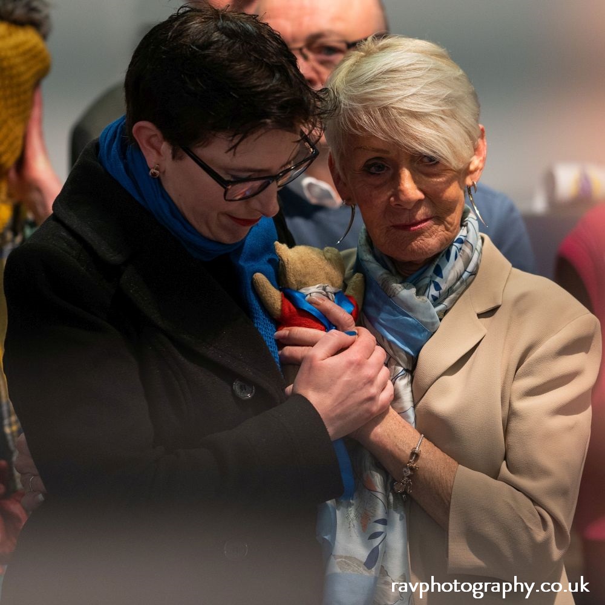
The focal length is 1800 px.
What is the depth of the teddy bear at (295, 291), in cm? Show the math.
Edges: (252, 284), (364, 284)
Actual size ≈ 11.6 cm
Apparent size = 364 − 252 = 112 px
Depth = focal length × actual size ÷ apparent size = 1800 × 11.6 ÷ 112 = 186.4 cm
